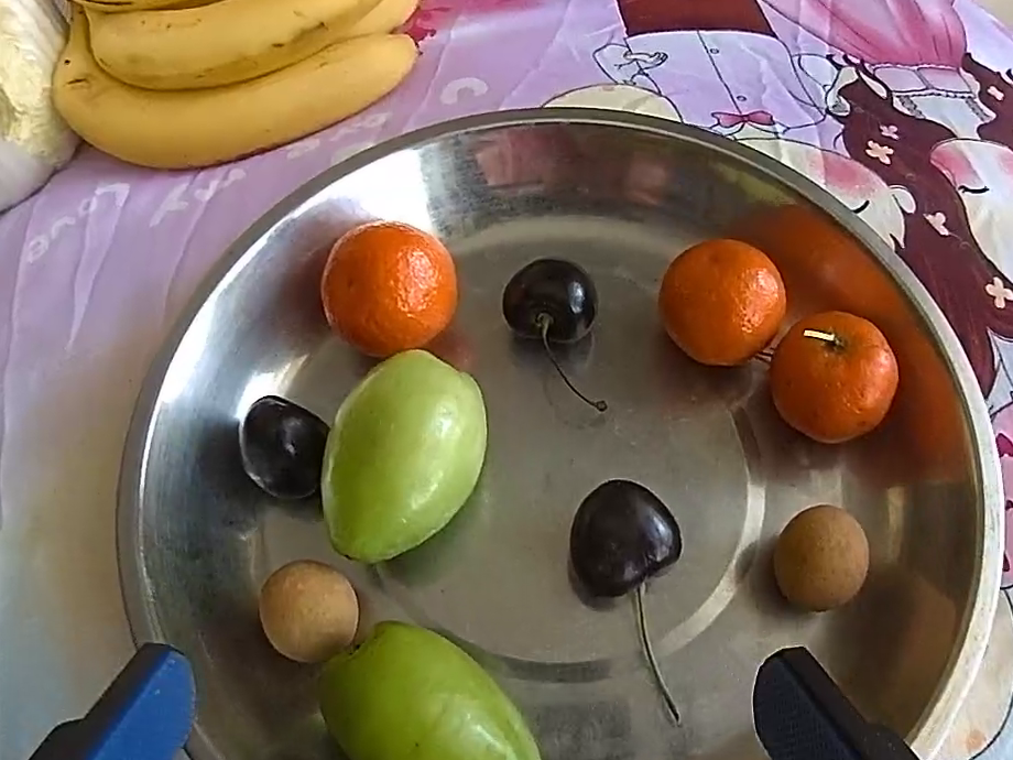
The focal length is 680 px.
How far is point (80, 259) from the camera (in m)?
0.246
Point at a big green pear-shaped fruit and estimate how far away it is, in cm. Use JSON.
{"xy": [410, 436], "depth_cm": 15.9}
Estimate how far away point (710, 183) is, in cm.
20.0
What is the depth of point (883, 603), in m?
0.154
